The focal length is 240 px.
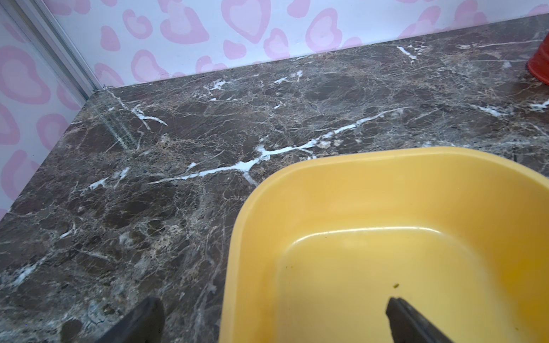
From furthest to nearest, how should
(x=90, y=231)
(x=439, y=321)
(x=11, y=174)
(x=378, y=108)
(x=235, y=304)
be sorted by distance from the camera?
(x=11, y=174), (x=378, y=108), (x=90, y=231), (x=439, y=321), (x=235, y=304)

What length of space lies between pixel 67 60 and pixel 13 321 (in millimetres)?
345

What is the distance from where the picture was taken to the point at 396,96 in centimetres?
27.8

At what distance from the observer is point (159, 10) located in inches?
13.73

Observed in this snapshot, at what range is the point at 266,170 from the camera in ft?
0.77

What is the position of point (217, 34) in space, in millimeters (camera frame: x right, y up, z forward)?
(-89, 198, 372)

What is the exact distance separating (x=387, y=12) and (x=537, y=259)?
356mm

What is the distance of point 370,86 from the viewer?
296 millimetres

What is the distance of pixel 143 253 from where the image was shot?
19.4cm

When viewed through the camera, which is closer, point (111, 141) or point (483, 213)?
point (483, 213)

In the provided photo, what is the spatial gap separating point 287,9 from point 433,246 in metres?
0.34

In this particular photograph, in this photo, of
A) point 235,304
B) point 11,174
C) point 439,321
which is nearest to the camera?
point 235,304

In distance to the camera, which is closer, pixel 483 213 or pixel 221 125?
pixel 483 213

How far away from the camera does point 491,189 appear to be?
0.14 meters

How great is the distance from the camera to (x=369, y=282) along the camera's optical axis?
0.16m

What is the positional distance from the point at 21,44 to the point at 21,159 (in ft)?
0.49

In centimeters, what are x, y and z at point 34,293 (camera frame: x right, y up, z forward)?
(-19.1, -9.1, 18.5)

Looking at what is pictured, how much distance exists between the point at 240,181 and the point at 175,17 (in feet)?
0.92

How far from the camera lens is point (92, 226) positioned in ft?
0.72

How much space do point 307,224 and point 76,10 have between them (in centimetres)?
43.3

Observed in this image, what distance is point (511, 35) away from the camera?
12.78 inches

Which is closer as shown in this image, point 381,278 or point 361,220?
point 381,278

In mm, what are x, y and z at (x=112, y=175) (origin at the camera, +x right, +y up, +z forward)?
(-177, -4, 257)
